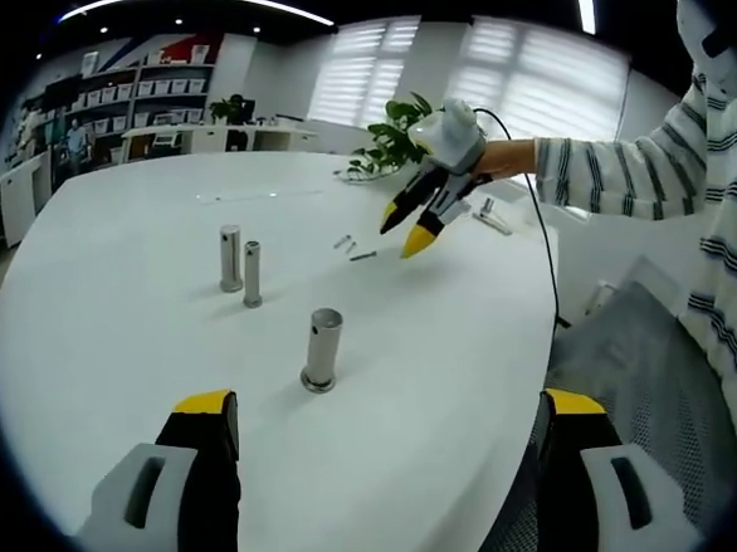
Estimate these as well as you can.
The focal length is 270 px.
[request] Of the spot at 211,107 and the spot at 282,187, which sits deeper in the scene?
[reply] The spot at 211,107 lies farther out.
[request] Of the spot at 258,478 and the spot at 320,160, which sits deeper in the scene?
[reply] The spot at 320,160 lies farther out.
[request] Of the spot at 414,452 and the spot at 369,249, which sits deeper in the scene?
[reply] The spot at 369,249 lies farther out.
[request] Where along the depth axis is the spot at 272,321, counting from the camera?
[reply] Somewhere near 23.2 centimeters.
